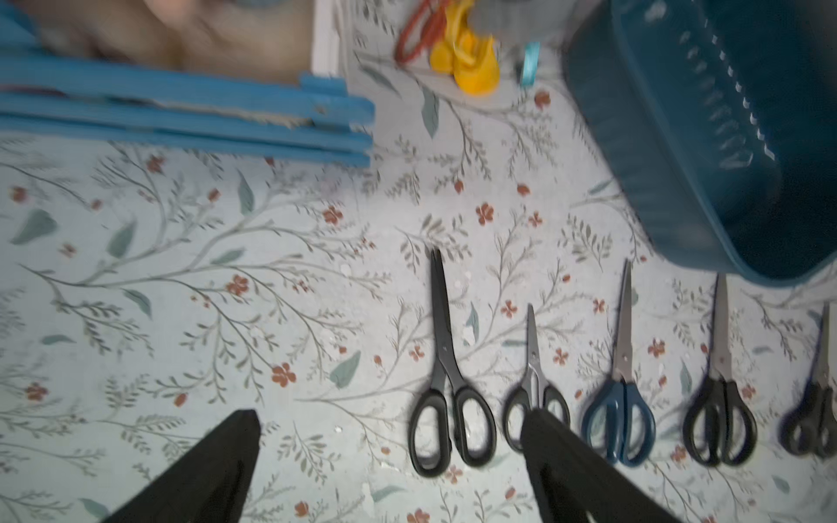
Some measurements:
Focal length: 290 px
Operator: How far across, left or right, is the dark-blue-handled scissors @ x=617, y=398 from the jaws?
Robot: Right by 19 cm.
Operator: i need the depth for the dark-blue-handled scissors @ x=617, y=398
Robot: 25 cm.
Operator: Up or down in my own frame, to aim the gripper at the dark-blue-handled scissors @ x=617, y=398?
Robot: Down.
